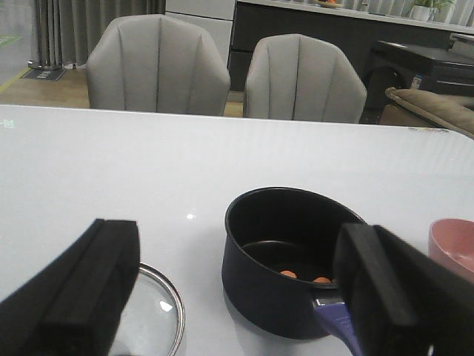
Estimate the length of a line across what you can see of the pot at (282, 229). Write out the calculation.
Actual span: about 17.3 cm
Edge pixels: (259, 326), (303, 190)
Span in the image = sqrt((303 - 259)^2 + (326 - 190)^2) = 143 px
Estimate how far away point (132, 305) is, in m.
0.386
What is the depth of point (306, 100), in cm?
144.5
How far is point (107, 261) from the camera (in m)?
0.086
